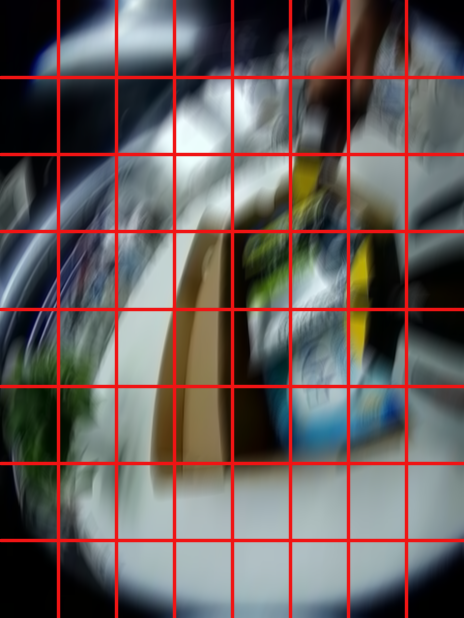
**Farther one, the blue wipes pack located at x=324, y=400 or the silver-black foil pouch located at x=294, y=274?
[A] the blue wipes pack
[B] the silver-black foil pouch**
[B]

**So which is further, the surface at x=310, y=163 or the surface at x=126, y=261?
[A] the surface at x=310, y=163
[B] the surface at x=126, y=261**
[B]

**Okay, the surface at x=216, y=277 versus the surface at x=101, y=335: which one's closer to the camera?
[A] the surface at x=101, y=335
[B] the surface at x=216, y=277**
[B]

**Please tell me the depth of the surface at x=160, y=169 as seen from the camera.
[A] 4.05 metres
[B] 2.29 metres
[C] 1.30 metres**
[A]

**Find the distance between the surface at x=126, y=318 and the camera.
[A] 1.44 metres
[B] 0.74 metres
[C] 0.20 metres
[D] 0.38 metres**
[B]

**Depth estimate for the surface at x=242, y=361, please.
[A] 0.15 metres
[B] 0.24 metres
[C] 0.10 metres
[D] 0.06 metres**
[A]

